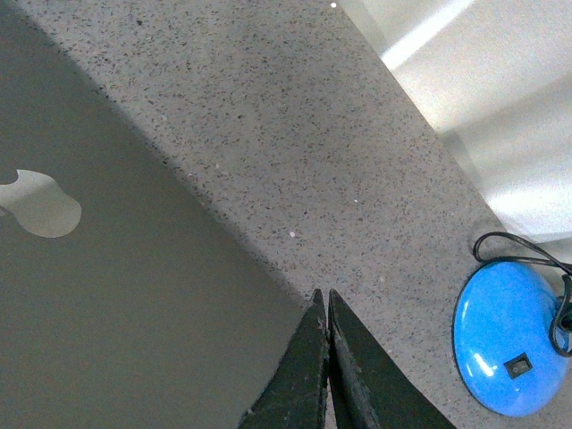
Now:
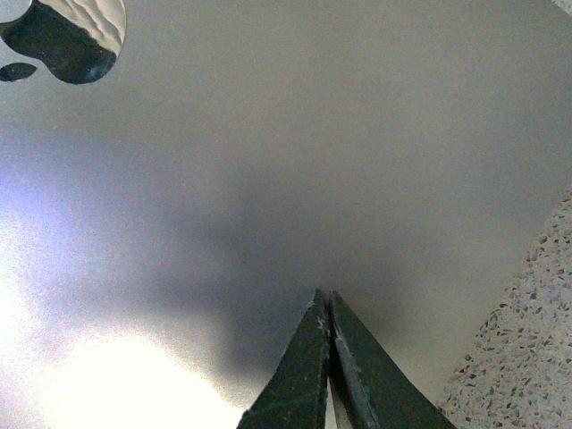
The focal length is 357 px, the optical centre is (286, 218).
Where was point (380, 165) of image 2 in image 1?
[167, 371]
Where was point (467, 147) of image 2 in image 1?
[221, 363]
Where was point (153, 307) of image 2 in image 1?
out of view
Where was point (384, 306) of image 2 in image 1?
out of view
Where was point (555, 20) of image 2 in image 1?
[280, 299]
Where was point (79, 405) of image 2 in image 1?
out of view
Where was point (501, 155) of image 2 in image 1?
[240, 368]
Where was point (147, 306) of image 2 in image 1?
out of view
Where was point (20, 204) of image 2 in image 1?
out of view
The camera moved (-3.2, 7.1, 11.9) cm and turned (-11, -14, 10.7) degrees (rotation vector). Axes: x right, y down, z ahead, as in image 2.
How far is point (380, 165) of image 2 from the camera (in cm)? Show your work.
In image 1: (167, 371)
Lens distortion: small
Corrected for the turn = (167, 371) rotated by (11, 14, -10.7) degrees = (283, 300)
Shift in y = 300 − 165 = 135 px
Pixels from centre = 300 − 218 = 82 px
Depth = (focal length × move down − pixels from centre × move ahead) ÷ shift = (357 × 7.1 − 82 × 11.9) ÷ 135 = (2534.7 − 975.8) ÷ 135 = 1558.9 ÷ 135 = 11.5 cm
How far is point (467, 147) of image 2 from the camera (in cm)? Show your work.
In image 1: (221, 363)
Lens distortion: small
Corrected for the turn = (221, 363) rotated by (11, 14, -10.7) degrees = (330, 288)
Shift in y = 288 − 147 = 141 px
Pixels from centre = 288 − 218 = 70 px
Depth = (focal length × move down − pixels from centre × move ahead) ÷ shift = (357 × 7.1 − 70 × 11.9) ÷ 141 = (2534.7 − 833) ÷ 141 = 1701.7 ÷ 141 = 12.1 cm
